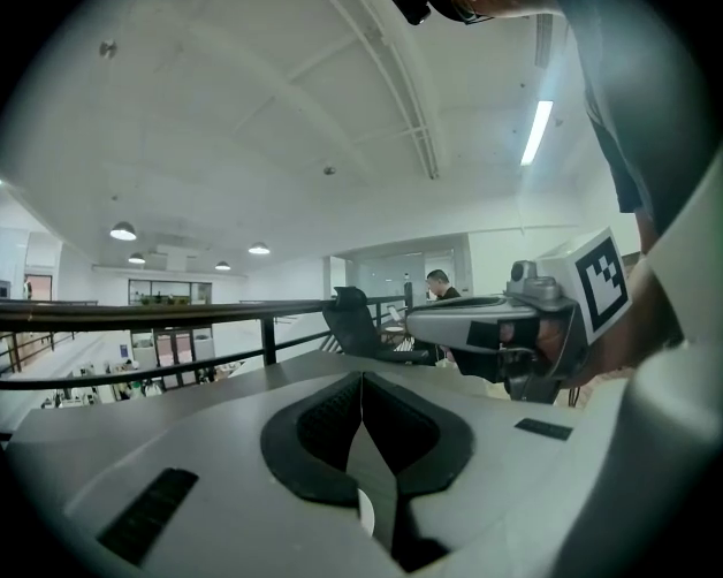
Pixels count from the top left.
**For my depth test, please say which of the spot at pixel <286, 206> and the spot at pixel <269, 270> is the farther object.**
the spot at pixel <269, 270>

**Distance of the spot at pixel <304, 263> from the lens? A rough figure will do.**
4.6 meters

**the spot at pixel <411, 235> or the spot at pixel <396, 145> nearer to camera**
the spot at pixel <396, 145>

**What's the distance to the spot at pixel <375, 129> from the camera position? A rough figure will do.**
2.1 meters

**Could you estimate how far the spot at pixel <379, 188> is from the camera? A rough figure will do.**
3.5 meters

**How far is it from the spot at pixel <286, 206> over to the spot at pixel <269, 270>? A rough figure will do.**
2.2 meters

